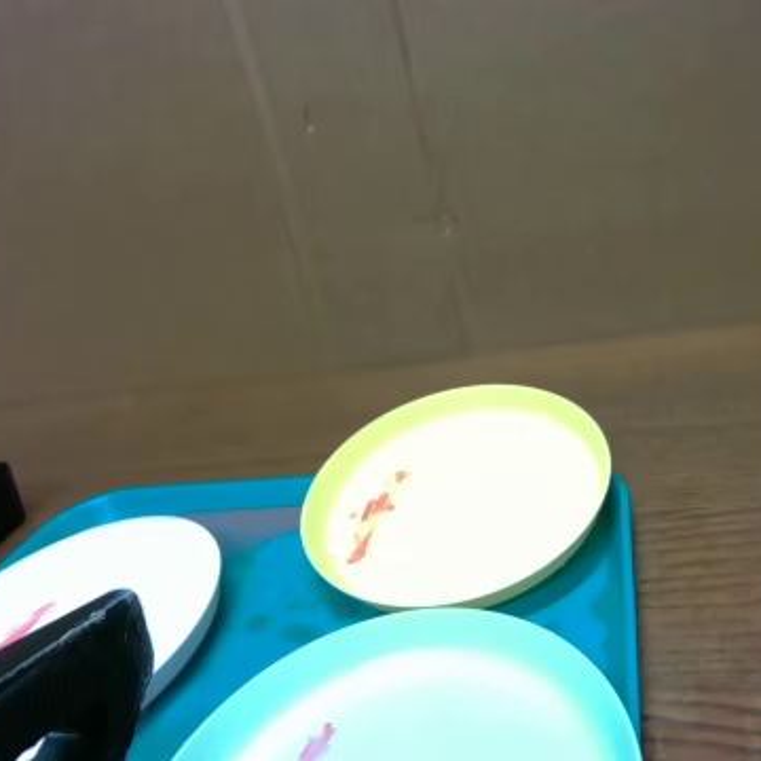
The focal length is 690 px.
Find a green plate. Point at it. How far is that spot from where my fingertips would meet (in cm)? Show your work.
Where the fingertips would meet: at (472, 629), depth ≈ 9.5 cm
Green plate: at (461, 491), depth ≈ 42.6 cm
Ahead = object depth - fingertip depth = 42.6 - 9.5 = 33.1 cm
Right of the fingertips ≈ -0.7 cm
Down from the fingertips ≈ 3.6 cm
Straight-line distance = √(ahead² + right² + down²) = √(33.1² + (-0.7)² + 3.6²) = 33.3 cm
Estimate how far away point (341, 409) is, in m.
0.607
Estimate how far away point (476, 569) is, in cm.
36.4
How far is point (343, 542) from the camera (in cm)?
40.2
